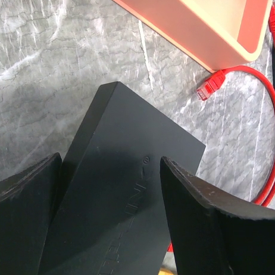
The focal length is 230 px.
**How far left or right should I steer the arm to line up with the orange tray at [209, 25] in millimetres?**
right: 71 millimeters

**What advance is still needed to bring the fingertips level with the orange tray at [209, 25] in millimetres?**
88 millimeters

